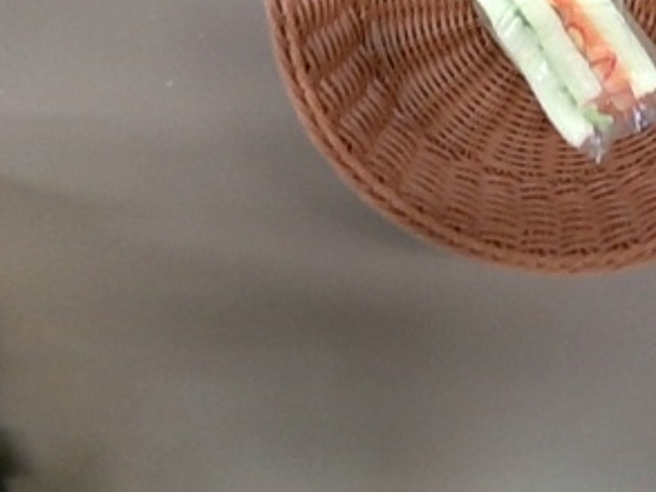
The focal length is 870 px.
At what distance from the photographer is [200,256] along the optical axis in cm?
57.3

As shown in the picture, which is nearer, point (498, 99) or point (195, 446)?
point (498, 99)

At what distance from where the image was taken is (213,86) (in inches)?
20.53

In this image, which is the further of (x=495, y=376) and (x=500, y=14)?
(x=495, y=376)

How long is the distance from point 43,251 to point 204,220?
0.370ft

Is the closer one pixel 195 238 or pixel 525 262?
pixel 525 262

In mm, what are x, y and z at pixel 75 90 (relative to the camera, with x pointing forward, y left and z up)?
(542, 146, 92)

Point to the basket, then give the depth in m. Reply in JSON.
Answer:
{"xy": [381, 117], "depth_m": 0.482}

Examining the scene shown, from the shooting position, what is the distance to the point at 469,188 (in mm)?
487

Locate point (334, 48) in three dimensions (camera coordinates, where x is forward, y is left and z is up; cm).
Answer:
(46.2, -0.5, 10.4)

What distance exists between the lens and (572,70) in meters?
0.351

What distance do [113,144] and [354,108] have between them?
0.536 ft

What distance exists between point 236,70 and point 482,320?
215 millimetres

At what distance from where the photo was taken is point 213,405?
2.045 ft

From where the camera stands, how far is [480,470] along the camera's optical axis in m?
0.600

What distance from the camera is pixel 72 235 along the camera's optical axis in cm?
58.7

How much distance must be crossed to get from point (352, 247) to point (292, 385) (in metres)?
0.116

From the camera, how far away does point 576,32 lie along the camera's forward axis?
355mm
